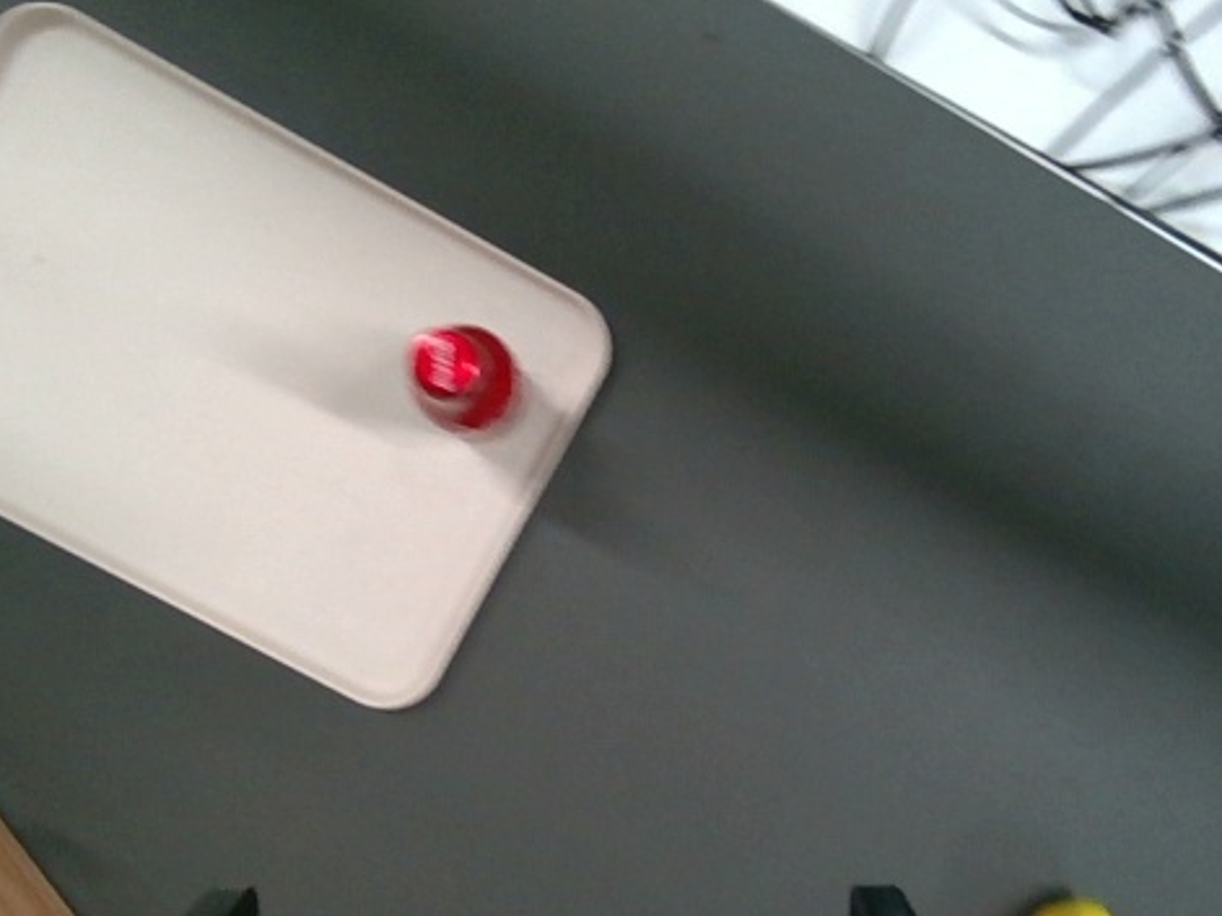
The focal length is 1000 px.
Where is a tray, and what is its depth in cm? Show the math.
Pixel: (102, 328)
Endpoints: (100, 567), (323, 153)
Size in pixels = √((323 − 100)² + (567 − 153)²) = 470 px
True size ≈ 26.9 cm
Distance = focal length × true size / size in pixels = 1000 × 26.9 / 470 = 57.2 cm
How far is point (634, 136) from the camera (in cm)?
57.5
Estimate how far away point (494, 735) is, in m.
0.601
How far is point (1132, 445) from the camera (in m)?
0.610
